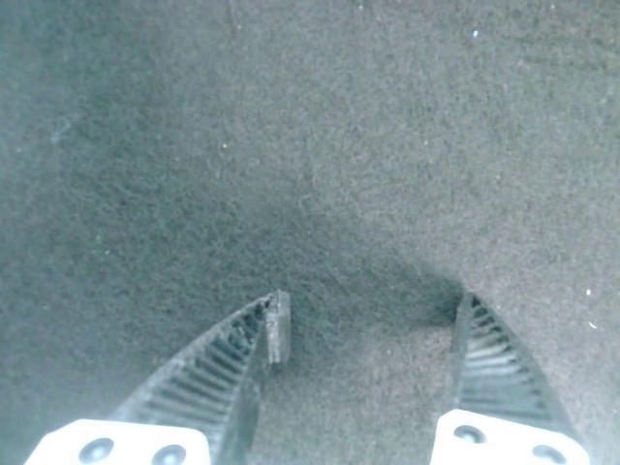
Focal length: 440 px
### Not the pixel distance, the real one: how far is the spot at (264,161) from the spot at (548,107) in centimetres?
8.6 cm

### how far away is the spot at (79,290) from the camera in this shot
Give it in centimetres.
13.7 cm

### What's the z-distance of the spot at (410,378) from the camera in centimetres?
13.6 cm

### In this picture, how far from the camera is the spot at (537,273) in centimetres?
12.7 cm

